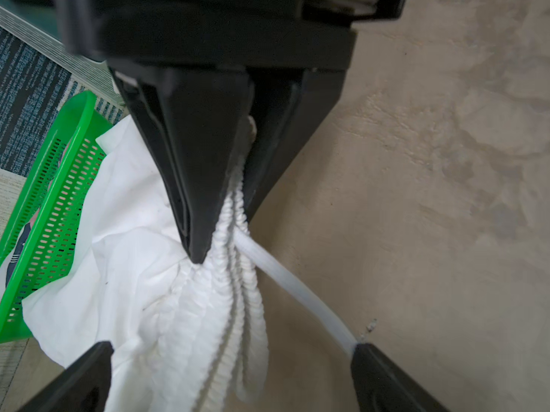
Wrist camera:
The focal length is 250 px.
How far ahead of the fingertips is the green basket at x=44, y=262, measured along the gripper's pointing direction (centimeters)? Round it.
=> Something like 20 cm.
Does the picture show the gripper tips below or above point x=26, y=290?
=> In the picture, the gripper tips are below point x=26, y=290.
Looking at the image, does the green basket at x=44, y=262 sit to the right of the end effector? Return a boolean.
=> False
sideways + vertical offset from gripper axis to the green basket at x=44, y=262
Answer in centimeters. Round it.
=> Move the gripper 25 cm left and 11 cm down.
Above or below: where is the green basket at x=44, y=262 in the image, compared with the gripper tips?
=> The green basket at x=44, y=262 appears above the gripper tips in the image.
